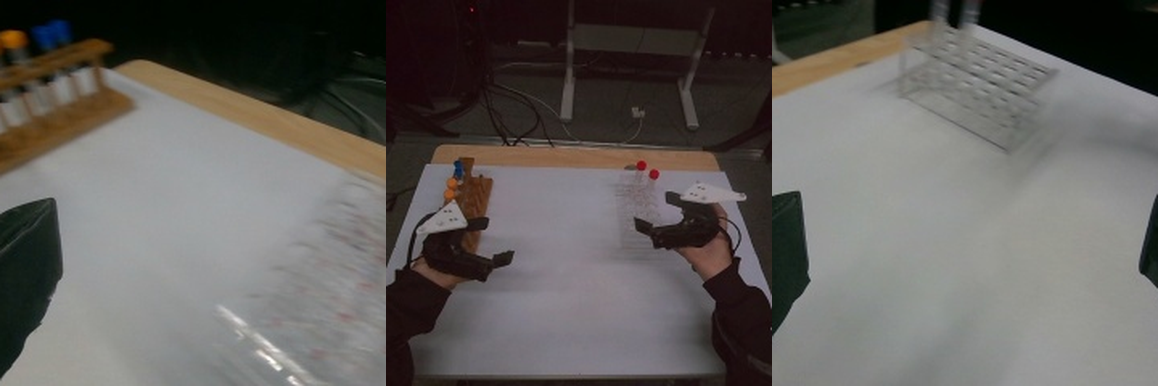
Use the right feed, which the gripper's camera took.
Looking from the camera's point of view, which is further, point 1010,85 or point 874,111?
point 874,111

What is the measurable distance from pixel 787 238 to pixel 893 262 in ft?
0.611

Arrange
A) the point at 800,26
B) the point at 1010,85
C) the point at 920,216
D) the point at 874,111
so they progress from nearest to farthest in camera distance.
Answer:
the point at 920,216 → the point at 1010,85 → the point at 874,111 → the point at 800,26

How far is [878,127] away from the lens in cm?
37.0

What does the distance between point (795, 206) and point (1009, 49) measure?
0.574m

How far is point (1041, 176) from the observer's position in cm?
36.2

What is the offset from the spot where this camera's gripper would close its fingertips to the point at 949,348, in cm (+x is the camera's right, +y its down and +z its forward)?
(-1.1, 9.0, 10.6)

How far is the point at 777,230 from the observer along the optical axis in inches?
2.81

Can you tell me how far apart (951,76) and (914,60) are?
49 millimetres

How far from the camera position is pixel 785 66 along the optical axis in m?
0.465

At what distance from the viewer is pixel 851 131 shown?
0.358 meters

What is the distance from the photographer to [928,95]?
41.8cm

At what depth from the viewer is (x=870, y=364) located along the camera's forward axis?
0.203m

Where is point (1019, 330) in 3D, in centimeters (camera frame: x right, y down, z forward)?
(3.6, 9.3, 23.7)

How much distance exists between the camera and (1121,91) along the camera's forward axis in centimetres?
54.5

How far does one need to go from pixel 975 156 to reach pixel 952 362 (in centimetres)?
20.7

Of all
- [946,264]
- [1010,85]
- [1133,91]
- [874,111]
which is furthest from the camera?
[1133,91]

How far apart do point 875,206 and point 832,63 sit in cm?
30.6

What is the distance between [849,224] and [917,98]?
0.205 meters

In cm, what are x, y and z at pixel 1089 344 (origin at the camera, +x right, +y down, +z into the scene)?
(8.4, 10.2, 24.0)

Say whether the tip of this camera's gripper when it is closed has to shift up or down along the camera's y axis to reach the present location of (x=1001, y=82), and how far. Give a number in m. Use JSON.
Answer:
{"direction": "up", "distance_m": 0.116}

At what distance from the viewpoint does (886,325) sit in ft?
0.726

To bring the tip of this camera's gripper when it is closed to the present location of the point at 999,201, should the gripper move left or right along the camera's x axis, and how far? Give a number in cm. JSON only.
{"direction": "right", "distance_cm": 3.0}

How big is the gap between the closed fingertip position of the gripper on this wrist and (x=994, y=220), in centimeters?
19.3

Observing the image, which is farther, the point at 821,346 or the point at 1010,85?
the point at 1010,85

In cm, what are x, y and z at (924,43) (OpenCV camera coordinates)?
(-4.5, -16.3, 37.9)

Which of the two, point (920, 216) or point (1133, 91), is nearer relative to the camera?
point (920, 216)
